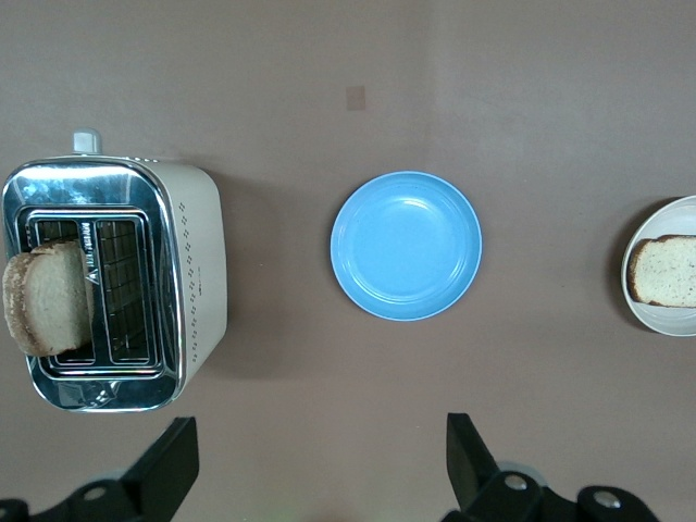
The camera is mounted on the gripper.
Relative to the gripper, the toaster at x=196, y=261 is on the left.
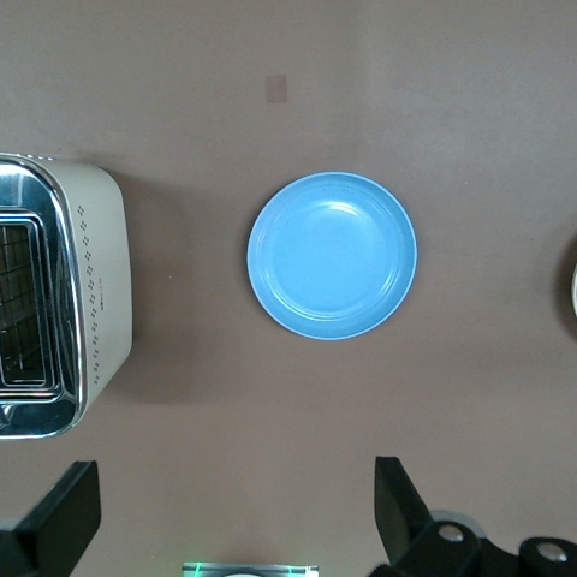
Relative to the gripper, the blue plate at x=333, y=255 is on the right.
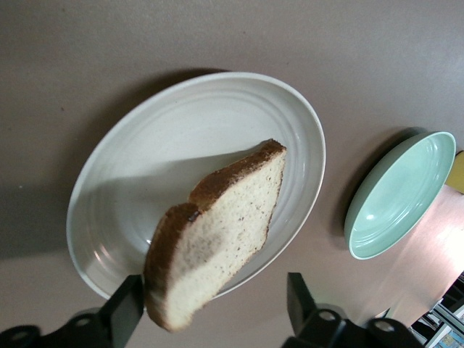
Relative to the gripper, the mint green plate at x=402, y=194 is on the right.
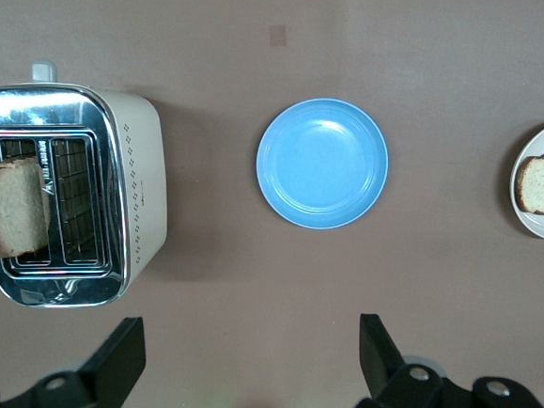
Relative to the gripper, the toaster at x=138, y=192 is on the left.
